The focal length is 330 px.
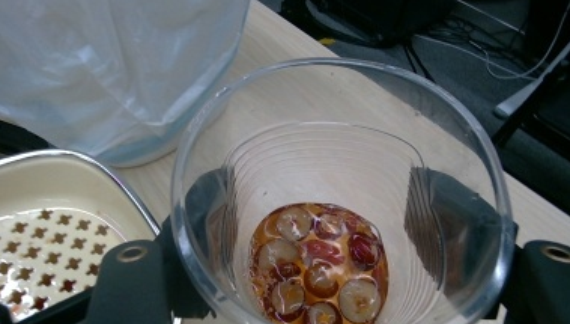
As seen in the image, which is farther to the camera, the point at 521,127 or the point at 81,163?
the point at 521,127

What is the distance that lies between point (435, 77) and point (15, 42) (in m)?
1.680

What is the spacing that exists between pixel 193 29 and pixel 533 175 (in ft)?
4.742

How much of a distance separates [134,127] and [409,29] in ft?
5.702

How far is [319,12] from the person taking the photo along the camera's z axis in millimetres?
1810

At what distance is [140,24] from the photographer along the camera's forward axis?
21.7cm

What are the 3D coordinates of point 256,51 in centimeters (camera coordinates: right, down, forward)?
(-4.1, -16.0, 48.2)

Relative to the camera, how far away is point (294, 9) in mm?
1706

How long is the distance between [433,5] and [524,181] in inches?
39.95

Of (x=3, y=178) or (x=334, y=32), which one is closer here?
(x=3, y=178)

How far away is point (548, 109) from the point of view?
33.08 inches

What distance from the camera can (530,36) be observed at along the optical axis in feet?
5.548

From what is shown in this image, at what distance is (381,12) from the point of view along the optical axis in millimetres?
1601

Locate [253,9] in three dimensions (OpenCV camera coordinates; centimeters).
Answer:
(-5.3, -25.6, 55.6)

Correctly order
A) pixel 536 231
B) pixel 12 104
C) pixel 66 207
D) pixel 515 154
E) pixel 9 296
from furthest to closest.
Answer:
1. pixel 515 154
2. pixel 536 231
3. pixel 12 104
4. pixel 66 207
5. pixel 9 296

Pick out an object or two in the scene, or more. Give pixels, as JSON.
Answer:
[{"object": "clear glass cup", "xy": [339, 207]}]

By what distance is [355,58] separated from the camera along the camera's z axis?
1.586 metres

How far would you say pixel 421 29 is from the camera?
1.784 m
